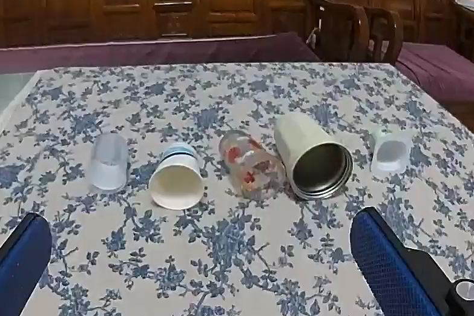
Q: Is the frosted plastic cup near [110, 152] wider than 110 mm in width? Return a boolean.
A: False
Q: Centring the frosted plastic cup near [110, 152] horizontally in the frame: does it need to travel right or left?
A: Right
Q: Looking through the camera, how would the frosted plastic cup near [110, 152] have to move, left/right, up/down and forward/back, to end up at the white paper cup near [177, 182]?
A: 99 mm to the right; 33 mm down; 44 mm back
